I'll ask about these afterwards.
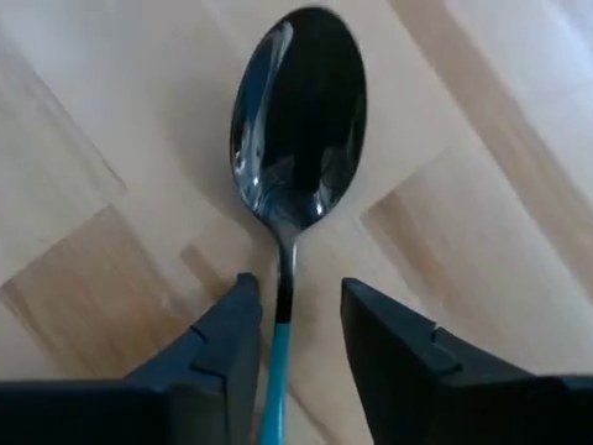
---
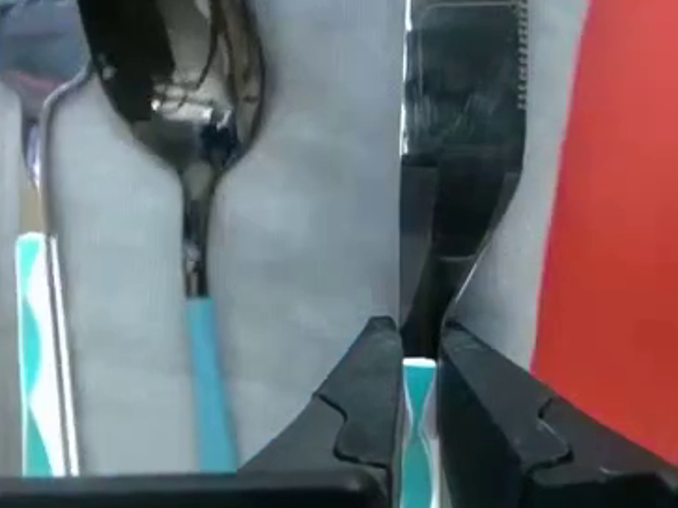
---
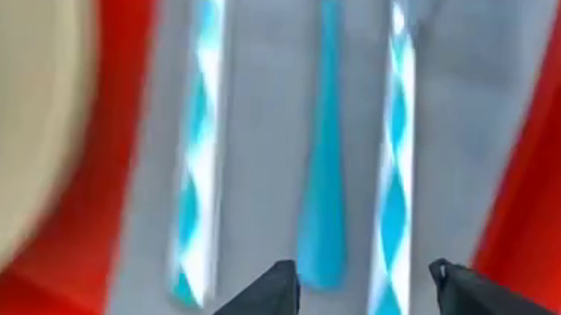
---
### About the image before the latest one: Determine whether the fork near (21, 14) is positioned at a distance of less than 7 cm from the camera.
no

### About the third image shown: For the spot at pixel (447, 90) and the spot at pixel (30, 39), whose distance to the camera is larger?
the spot at pixel (30, 39)

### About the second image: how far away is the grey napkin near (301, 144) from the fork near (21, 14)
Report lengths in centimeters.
6.4 cm

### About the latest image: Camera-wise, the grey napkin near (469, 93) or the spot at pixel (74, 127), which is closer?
the grey napkin near (469, 93)

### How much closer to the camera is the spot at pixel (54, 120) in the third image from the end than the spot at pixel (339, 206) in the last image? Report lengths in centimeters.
6.0 cm

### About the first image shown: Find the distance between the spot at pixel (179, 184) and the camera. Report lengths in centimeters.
10.5 cm

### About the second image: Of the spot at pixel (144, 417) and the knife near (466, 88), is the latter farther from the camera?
no

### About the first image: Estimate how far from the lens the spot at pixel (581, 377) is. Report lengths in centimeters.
3.8 cm

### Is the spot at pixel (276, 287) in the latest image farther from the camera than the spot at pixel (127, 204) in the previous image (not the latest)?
no

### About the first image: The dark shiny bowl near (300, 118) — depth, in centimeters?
9.6 cm

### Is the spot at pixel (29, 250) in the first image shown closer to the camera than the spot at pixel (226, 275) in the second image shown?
yes

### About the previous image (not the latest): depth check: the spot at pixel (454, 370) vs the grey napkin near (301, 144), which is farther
the grey napkin near (301, 144)

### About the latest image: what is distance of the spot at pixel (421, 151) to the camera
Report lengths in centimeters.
14.8 cm

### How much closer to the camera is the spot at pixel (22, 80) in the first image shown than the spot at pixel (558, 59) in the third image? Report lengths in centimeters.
3.2 cm

